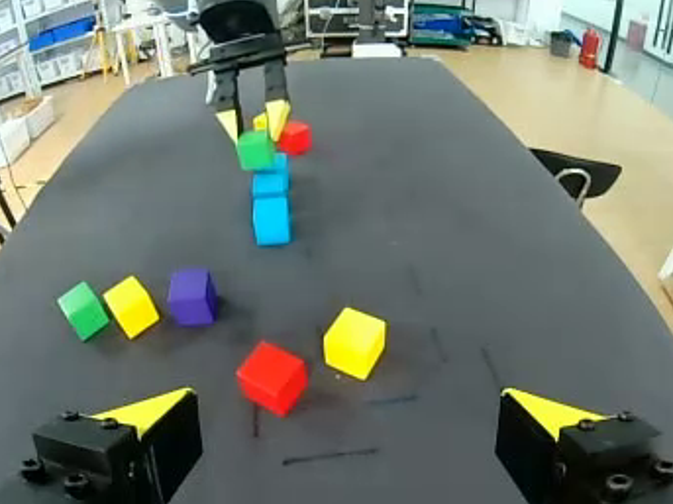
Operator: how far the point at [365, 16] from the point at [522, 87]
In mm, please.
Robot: roughly 1404 millimetres
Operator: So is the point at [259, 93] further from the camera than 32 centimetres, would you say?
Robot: yes
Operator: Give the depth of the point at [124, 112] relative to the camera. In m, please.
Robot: Close to 0.670 metres.
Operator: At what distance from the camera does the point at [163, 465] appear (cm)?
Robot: The camera is 8.1 centimetres from the point at [163, 465].
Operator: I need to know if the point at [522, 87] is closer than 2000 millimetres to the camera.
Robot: no
